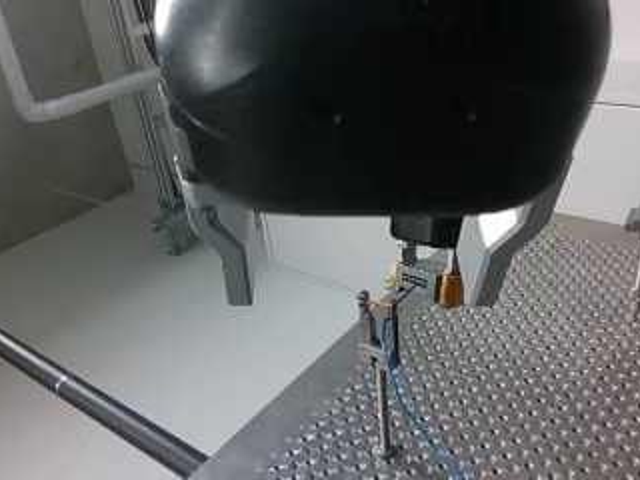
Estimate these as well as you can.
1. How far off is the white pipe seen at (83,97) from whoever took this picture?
1.85 metres, roughly.
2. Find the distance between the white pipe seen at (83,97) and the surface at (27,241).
approx 1.07 metres
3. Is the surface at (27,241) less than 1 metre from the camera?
no
